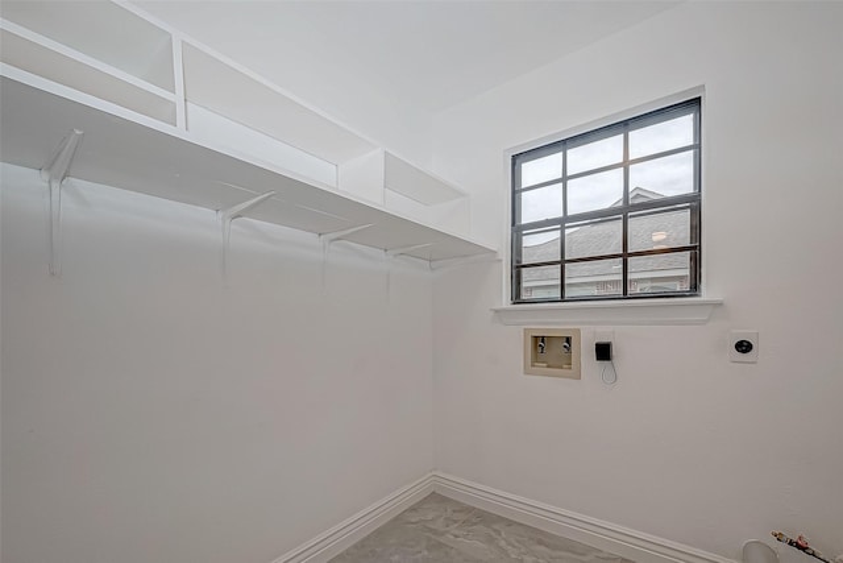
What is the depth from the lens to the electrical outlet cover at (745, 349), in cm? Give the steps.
Opposite edges: (743, 330), (743, 362)
Real span across the line of sight ~ 13.9 cm
Span in pixels = 362 - 330 = 32 px
Focal length ~ 380 px
Depth = focal length * real span / span in pixels = 380 * 13.9 / 32 = 165.1 cm
